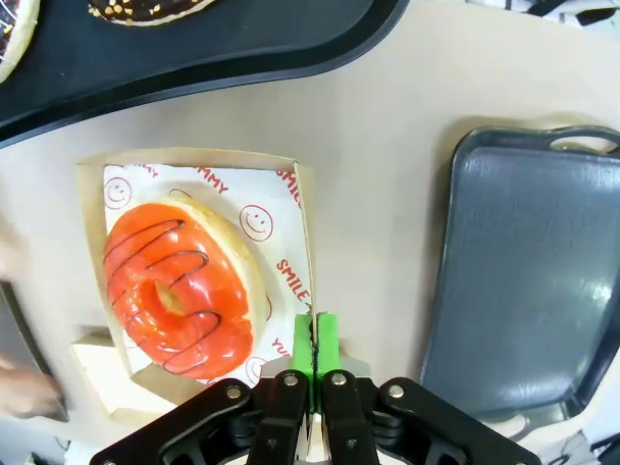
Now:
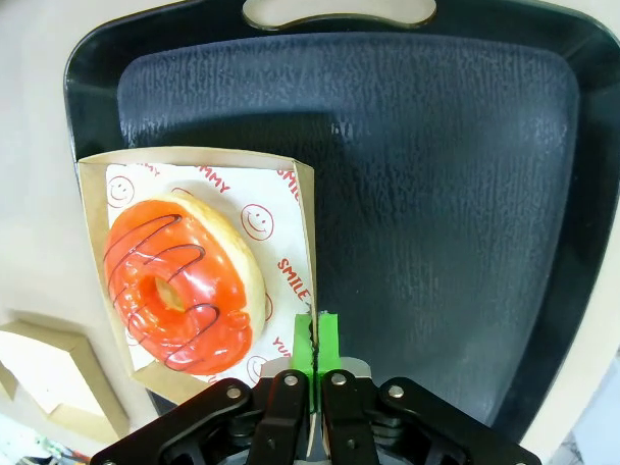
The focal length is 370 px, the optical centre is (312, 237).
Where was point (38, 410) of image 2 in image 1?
hidden
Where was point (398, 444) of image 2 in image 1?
on the gripper
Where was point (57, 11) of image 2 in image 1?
[412, 91]
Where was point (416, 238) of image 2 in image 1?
[585, 253]
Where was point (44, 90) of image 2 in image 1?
[390, 152]
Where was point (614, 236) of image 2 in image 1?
out of view
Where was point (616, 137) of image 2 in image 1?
out of view
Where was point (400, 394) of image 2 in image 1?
on the gripper
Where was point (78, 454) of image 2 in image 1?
out of view
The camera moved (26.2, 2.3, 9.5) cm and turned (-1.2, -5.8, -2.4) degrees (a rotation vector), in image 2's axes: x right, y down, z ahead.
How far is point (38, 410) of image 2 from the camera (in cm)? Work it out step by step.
Same point in image 1: hidden, so can't triangulate
Depth: about 36.9 cm
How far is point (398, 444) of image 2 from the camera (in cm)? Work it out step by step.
Same point in image 1: it moves with the camera, so can't triangulate
Depth: about 9.2 cm
